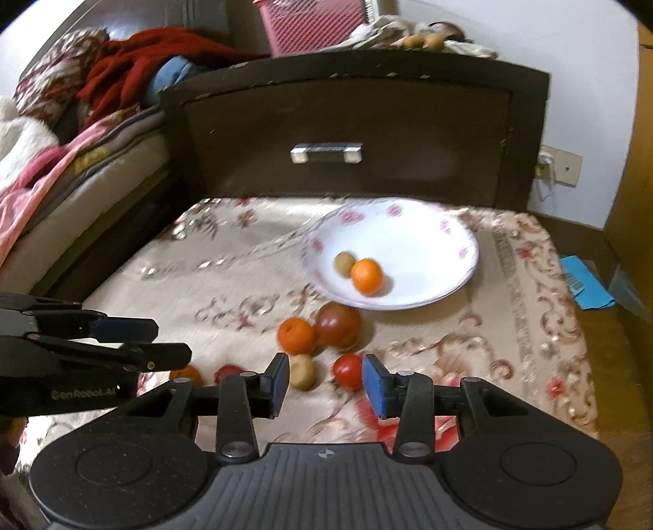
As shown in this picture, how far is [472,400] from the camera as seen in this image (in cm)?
7.4

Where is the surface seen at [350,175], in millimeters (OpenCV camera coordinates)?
(30, -151, 390)

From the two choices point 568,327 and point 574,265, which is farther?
point 574,265

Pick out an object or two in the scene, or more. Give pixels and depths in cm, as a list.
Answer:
- orange (367,276): 28.7 cm
- red tomato (348,370): 22.3 cm
- small brown fruit (345,263): 30.5 cm
- tan fruit (302,371): 23.0 cm
- dark red apple (339,325): 24.2 cm
- dark wooden drawer cabinet (359,122): 33.5 cm

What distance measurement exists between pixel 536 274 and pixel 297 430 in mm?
295

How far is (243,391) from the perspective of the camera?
8.3 cm

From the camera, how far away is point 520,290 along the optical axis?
0.27 metres

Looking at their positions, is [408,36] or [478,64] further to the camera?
[408,36]

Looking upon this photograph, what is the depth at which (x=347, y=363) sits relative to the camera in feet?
0.74

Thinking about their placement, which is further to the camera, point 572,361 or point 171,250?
point 171,250

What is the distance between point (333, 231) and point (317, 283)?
95 mm

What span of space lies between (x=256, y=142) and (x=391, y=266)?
262mm

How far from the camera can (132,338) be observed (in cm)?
18.6

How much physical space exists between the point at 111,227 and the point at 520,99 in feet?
1.90

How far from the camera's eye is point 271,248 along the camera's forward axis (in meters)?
0.38

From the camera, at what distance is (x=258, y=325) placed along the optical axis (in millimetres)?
295

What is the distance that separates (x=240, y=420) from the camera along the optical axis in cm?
6.8

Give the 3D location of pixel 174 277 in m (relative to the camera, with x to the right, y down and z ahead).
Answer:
(-0.204, -0.013, 0.362)
